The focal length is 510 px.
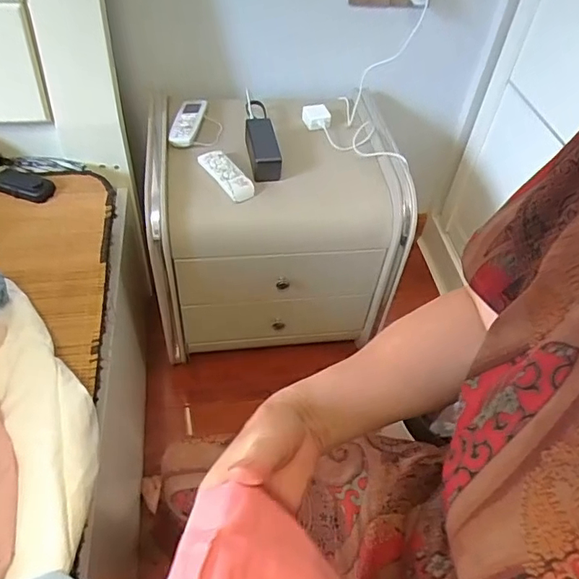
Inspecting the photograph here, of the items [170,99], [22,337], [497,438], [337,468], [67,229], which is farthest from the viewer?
[170,99]

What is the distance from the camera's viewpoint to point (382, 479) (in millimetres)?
496

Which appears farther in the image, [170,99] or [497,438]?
[170,99]

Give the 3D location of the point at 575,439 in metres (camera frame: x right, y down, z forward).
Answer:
(0.127, 0.067, 0.227)

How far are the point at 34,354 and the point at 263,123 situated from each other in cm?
60.5

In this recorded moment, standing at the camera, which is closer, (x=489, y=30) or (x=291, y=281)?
(x=291, y=281)

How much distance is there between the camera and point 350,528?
1.580ft

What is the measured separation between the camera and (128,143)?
1.069 metres

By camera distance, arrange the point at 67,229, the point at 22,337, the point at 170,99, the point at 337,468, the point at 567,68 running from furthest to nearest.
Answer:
the point at 170,99
the point at 567,68
the point at 67,229
the point at 22,337
the point at 337,468

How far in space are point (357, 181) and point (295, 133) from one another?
0.592 feet

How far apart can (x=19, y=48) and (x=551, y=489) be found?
3.410 ft

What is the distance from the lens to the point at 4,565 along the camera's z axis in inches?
19.69

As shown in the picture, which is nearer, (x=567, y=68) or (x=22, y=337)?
(x=22, y=337)

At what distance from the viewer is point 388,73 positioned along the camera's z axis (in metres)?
1.082

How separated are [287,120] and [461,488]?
3.235ft

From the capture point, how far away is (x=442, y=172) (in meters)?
1.277

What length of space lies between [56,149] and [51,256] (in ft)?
0.923

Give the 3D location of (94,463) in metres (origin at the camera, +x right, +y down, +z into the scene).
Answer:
(-0.225, 0.200, 0.589)

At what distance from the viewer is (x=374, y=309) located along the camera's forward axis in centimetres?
111.9

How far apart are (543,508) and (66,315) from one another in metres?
0.698

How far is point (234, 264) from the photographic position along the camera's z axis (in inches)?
37.33

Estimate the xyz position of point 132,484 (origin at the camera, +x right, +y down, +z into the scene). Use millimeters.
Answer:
(-292, 363, 948)

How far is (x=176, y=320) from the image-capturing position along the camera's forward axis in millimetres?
1089
